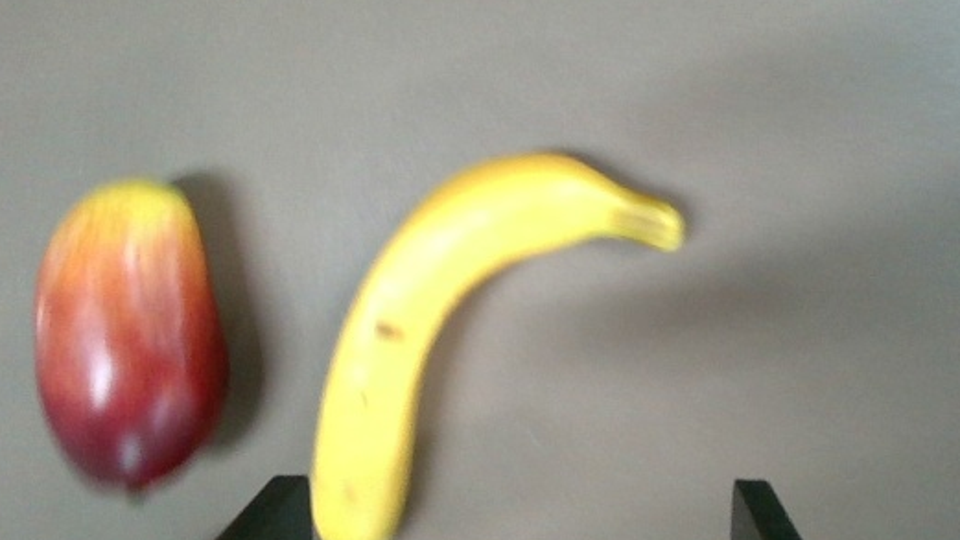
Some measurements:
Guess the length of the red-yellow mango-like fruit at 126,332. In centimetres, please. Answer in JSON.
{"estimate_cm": 11.2}
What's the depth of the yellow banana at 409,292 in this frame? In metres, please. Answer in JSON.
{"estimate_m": 0.252}
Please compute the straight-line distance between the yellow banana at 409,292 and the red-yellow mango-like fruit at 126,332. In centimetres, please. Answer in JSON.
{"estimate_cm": 10.4}
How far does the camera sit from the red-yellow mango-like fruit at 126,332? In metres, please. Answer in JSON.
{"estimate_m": 0.254}
